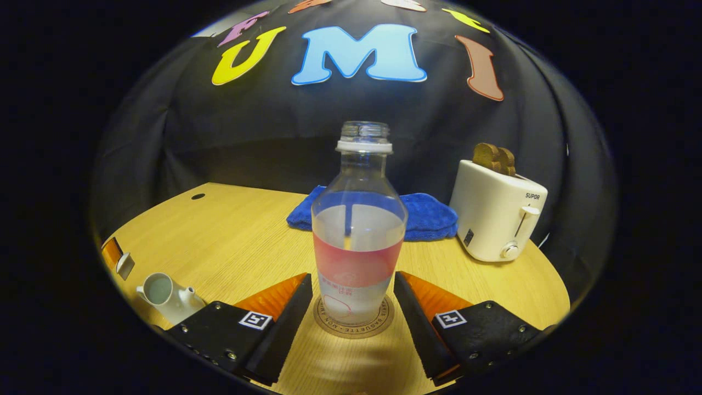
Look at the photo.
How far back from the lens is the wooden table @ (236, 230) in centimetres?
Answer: It's roughly 27.4 centimeters from the lens.
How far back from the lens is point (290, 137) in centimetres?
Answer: It's roughly 39.5 centimeters from the lens.
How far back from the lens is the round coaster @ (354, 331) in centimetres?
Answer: It's roughly 11.2 centimeters from the lens.
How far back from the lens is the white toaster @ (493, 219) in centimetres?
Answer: It's roughly 17.1 centimeters from the lens.
